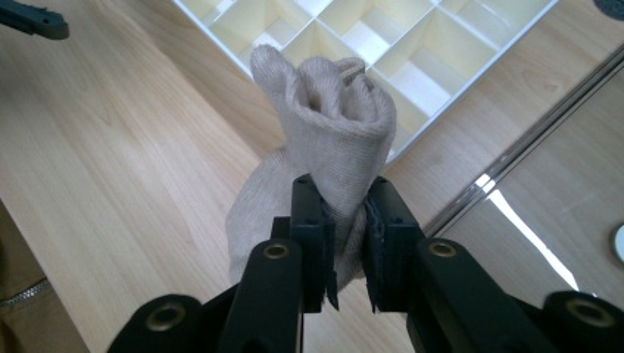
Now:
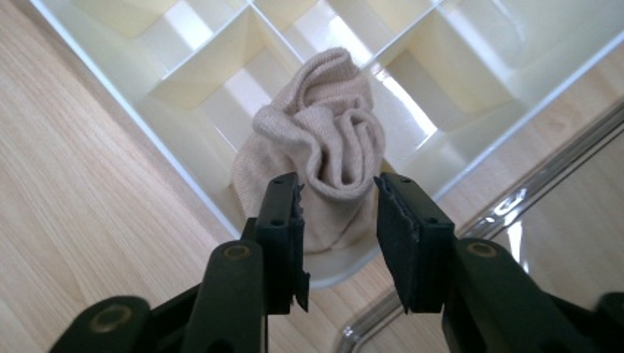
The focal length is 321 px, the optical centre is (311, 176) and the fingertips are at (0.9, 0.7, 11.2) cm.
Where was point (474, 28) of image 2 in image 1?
[475, 27]
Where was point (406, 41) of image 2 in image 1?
[420, 38]
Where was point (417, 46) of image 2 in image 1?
[429, 41]
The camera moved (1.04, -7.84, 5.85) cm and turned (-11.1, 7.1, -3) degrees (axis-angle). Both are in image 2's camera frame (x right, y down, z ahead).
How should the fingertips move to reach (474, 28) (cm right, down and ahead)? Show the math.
Same point in image 1: (475, 27)
Lens distortion: small
With the camera's turn undone = (475, 27) rotated by (11.1, -7.1, 3) degrees = (452, -36)
Parallax in y = -36 - 28 = -64 px
Pixels from centre = -36 - 176 = -212 px
Depth = (focal length × move down - pixels from centre × move ahead) / parallax = (321 × (-7.84) - (-212) × 5.85) / (-64) = (-2516.64 - (-1240.2)) / (-64) = -1276.44 / (-64) = 19.9 cm
Right of the camera ≈ 10.2 cm
Down from the camera ≈ -9.3 cm
From the fingertips = (right, down, depth) - fingertips = (10.2, -9.3, 19.9) - (0.9, 0.7, 11.2) = (9.3, -10.0, 8.7) cm
Is that point where the fingertips would close? no
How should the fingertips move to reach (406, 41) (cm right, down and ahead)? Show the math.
Same point in image 1: (420, 38)
Lens distortion: small
With the camera's turn undone = (420, 38) rotated by (11.1, -7.1, 3) degrees = (395, -31)
Parallax in y = -31 - 41 = -72 px
Pixels from centre = -31 - 176 = -207 px
Depth = (focal length × move down - pixels from centre × move ahead) / parallax = (321 × (-7.84) - (-207) × 5.85) / (-72) = (-2516.64 - (-1210.95)) / (-72) = -1305.69 / (-72) = 18.1 cm
Right of the camera = (x - centre x) × depth / focal length = (406 - 311) × 18.1 / 321 = 5.4 cm
Down from the camera = (y - centre y) × depth / focal length = (41 - 176) × 18.1 / 321 = -7.6 cm
From the fingertips = (right, down, depth) - fingertips = (5.4, -7.6, 18.1) - (0.9, 0.7, 11.2) = (4.5, -8.3, 6.9) cm
Is that point where the fingertips would close? no
